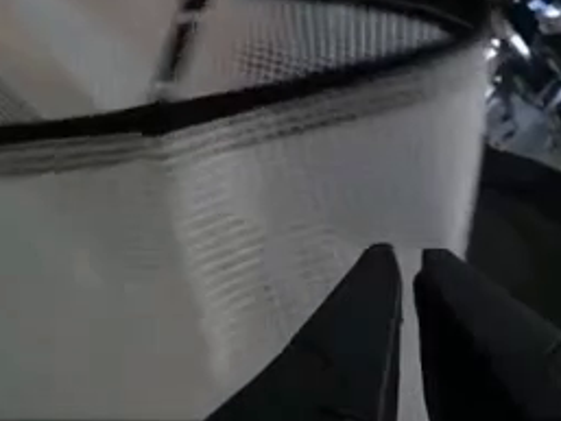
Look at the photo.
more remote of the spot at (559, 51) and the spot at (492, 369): spot at (559, 51)
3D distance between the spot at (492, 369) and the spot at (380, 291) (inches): 0.8
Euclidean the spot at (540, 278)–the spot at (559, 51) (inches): 159.8
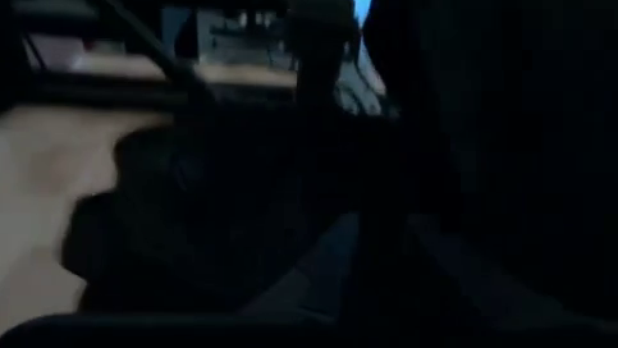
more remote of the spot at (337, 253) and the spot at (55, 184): spot at (55, 184)
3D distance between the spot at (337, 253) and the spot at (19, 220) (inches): 14.5
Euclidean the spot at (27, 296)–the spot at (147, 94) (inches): 11.5
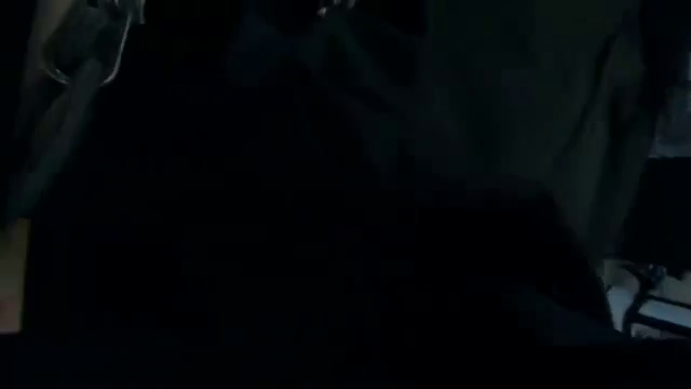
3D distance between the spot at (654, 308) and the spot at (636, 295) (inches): 7.4
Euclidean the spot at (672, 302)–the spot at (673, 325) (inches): 11.2
